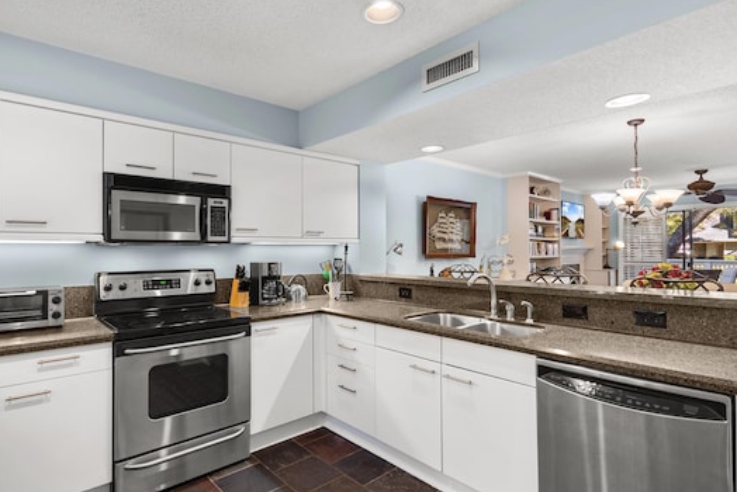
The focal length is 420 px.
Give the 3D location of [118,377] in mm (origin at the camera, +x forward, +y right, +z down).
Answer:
(2023, -1259, 662)

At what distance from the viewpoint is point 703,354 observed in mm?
1735

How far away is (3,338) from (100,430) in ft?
2.09

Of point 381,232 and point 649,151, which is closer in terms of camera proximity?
point 381,232

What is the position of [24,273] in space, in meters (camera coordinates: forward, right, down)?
(2.27, -1.97, 0.16)

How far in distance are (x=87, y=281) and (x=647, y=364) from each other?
290 cm

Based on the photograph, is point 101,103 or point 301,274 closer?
point 101,103

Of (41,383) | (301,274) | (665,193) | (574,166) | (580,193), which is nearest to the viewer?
(41,383)

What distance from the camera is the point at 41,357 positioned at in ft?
6.02

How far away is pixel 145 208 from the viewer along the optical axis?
94.6 inches

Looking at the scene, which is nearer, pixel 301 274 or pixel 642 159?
pixel 301 274

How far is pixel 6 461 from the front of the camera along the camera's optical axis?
174 centimetres

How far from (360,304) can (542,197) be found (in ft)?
15.0

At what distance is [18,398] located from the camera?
1.77 meters

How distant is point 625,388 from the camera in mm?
1603

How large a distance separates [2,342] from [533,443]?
7.91 ft

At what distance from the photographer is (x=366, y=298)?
3.54 metres

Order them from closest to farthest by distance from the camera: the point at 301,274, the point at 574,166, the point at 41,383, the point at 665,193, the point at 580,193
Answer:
1. the point at 41,383
2. the point at 301,274
3. the point at 665,193
4. the point at 574,166
5. the point at 580,193

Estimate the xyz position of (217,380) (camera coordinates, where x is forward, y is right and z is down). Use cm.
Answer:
(239, -89, 79)

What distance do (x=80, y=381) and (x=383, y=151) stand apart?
2.51m

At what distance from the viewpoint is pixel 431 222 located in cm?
512

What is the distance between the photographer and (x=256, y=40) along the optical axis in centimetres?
227

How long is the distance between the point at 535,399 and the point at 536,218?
5235mm
